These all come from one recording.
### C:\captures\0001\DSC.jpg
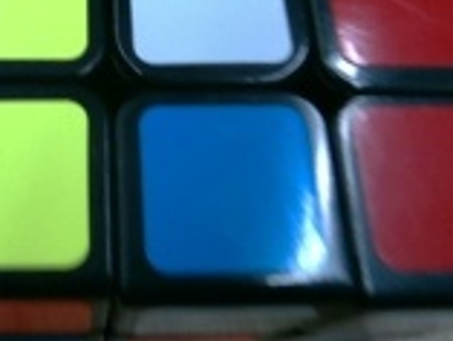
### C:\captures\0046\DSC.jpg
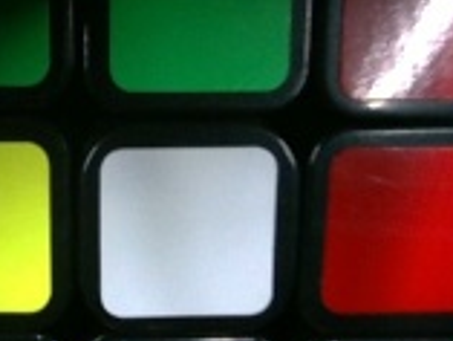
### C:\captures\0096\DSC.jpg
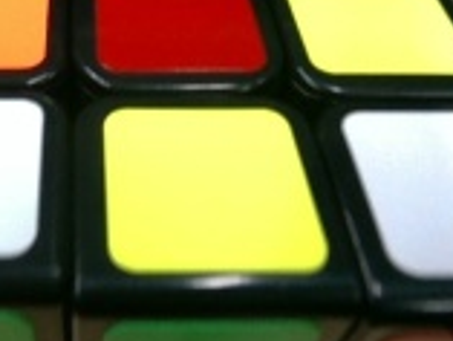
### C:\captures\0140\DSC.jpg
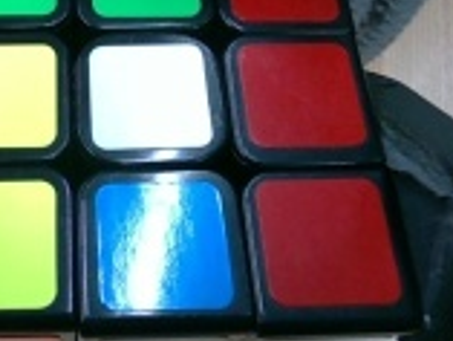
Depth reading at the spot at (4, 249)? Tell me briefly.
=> About 2.9 in from the camera.
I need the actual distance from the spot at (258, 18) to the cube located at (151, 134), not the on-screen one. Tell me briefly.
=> Just about 1.0 in.
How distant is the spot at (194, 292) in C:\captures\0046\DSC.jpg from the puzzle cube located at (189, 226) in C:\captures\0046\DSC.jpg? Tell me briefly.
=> Around 0.3 in, point to point.
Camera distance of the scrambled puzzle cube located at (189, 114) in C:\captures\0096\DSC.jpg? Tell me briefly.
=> Approximately 2.7 in.
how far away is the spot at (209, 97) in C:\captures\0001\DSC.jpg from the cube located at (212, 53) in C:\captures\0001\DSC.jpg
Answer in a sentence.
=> It comes to 0.2 in.
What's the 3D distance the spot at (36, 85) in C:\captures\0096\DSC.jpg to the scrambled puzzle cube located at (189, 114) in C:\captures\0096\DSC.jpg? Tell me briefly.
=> Somewhere around 0.7 in.
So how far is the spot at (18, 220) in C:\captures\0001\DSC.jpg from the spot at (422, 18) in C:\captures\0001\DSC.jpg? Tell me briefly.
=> 1.9 in or so.
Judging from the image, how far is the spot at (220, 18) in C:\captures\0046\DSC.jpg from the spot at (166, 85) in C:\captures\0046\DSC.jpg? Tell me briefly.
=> Looks like 0.3 in.
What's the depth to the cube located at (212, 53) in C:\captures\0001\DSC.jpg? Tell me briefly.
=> About 2.6 in.
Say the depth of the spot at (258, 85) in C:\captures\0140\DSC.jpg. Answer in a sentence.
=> Its depth is about 3.5 in.
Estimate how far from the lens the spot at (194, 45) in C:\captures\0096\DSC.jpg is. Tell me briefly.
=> About 2.9 in.
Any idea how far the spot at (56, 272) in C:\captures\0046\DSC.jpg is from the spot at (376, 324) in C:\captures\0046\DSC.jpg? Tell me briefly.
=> approx 1.4 in
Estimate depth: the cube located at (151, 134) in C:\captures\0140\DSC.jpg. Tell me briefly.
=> Roughly 3.3 in from the viewpoint.
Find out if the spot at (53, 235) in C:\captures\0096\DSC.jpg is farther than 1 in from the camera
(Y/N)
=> Y
